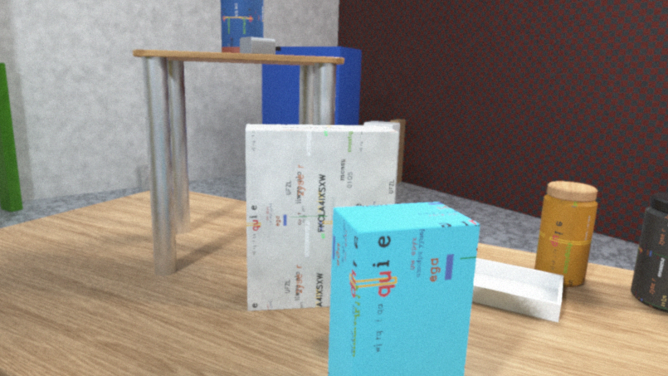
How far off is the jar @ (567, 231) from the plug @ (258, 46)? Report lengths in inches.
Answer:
19.6 inches
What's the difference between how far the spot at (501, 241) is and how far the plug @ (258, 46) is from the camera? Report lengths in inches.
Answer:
76.2 inches
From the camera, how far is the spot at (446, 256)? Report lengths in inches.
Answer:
13.3 inches
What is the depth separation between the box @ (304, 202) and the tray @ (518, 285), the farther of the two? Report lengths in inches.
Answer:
4.2 inches
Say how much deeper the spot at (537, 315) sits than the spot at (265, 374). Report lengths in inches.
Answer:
4.7 inches
